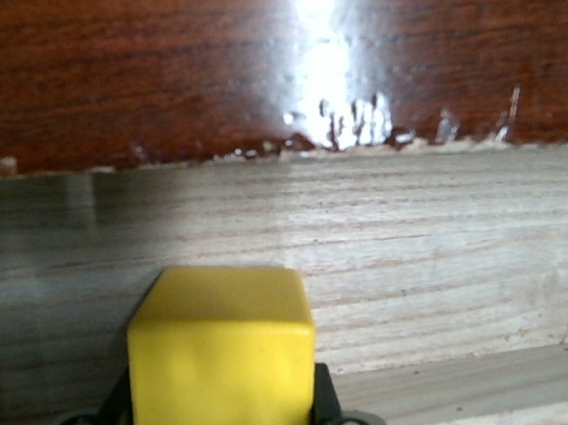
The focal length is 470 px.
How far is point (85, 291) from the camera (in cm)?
16.8
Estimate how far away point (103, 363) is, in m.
0.174
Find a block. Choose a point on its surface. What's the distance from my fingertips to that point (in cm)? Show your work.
Where the fingertips would meet: pixel (231, 388), depth: about 16.4 cm
Block: pixel (223, 336), depth: about 12.2 cm
Ahead = object depth - fingertip depth = 12.2 - 16.4 = -4.2 cm
Right of the fingertips: about 0.1 cm
Down from the fingertips: about -2.9 cm
Straight-line distance = sqrt(ahead^2 + right^2 + down^2) = sqrt((-4.2)^2 + 0.1^2 + (-2.9)^2) = 5.1 cm
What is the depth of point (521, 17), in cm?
8.6
